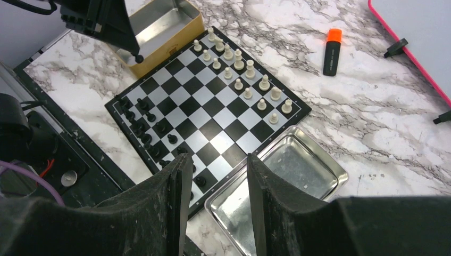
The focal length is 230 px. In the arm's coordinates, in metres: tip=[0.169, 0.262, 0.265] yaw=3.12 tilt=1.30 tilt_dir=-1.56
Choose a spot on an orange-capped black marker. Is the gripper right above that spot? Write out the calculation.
Orange-capped black marker: at (334, 36)
Going straight down, the gripper lands at: (241, 204)
Offset right in the image ≈ 0.196 m
Offset up in the image ≈ 0.315 m
Image right, in the arm's axes = (cos(yaw), sin(yaw)) = (cos(3.12), sin(3.12)) = (-1.000, 0.022)
Image up, in the arm's axes = (-sin(yaw), cos(yaw)) = (-0.022, -1.000)
Move = offset right · image right + offset up · image up = 0.196 · (-1.000, 0.022) + 0.315 · (-0.022, -1.000) = (-0.203, -0.311) m
New position = tip + move = (0.169, 0.262) + (-0.203, -0.311) = (-0.034, -0.049) m
Length of the move = √((-0.203)² + (-0.311)²) = 0.371 m
Lined up (within 0.02 m)? 0.371 ≥ 0.02, so no
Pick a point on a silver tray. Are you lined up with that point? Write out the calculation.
Silver tray: at (295, 157)
Going straight down, the gripper lands at: (241, 204)
Offset right in the image ≈ 0.094 m
Offset up in the image ≈ 0.074 m
Image right, in the arm's axes = (cos(yaw), sin(yaw)) = (cos(3.12), sin(3.12)) = (-1.000, 0.022)
Image up, in the arm's axes = (-sin(yaw), cos(yaw)) = (-0.022, -1.000)
Move = offset right · image right + offset up · image up = 0.094 · (-1.000, 0.022) + 0.074 · (-0.022, -1.000) = (-0.096, -0.072) m
New position = tip + move = (0.169, 0.262) + (-0.096, -0.072) = (0.073, 0.190) m
Length of the move = √((-0.096)² + (-0.072)²) = 0.120 m
Lined up (within 0.02 m)? 0.120 ≥ 0.02, so no
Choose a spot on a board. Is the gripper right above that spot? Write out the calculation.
Board: at (216, 122)
Going straight down, the gripper lands at: (241, 204)
Offset right in the image ≈ -0.038 m
Offset up in the image ≈ 0.139 m
Image right, in the arm's axes = (cos(yaw), sin(yaw)) = (cos(3.12), sin(3.12)) = (-1.000, 0.022)
Image up, in the arm's axes = (-sin(yaw), cos(yaw)) = (-0.022, -1.000)
Move = offset right · image right + offset up · image up = -0.038 · (-1.000, 0.022) + 0.139 · (-0.022, -1.000) = (0.035, -0.140) m
New position = tip + move = (0.169, 0.262) + (0.035, -0.140) = (0.204, 0.122) m
Length of the move = √(0.035² + (-0.140)²) = 0.144 m
Lined up (within 0.02 m)? 0.144 ≥ 0.02, so no
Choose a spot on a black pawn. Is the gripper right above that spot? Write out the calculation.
Black pawn: at (173, 140)
Going straight down, the gripper lands at: (241, 204)
Offset right in the image ≈ -0.113 m
Offset up in the image ≈ 0.106 m
Image right, in the arm's axes = (cos(yaw), sin(yaw)) = (cos(3.12), sin(3.12)) = (-1.000, 0.022)
Image up, in the arm's axes = (-sin(yaw), cos(yaw)) = (-0.022, -1.000)
Move = offset right · image right + offset up · image up = -0.113 · (-1.000, 0.022) + 0.106 · (-0.022, -1.000) = (0.111, -0.108) m
New position = tip + move = (0.169, 0.262) + (0.111, -0.108) = (0.280, 0.154) m
Length of the move = √(0.111² + (-0.108)²) = 0.155 m
Lined up (within 0.02 m)? 0.155 ≥ 0.02, so no
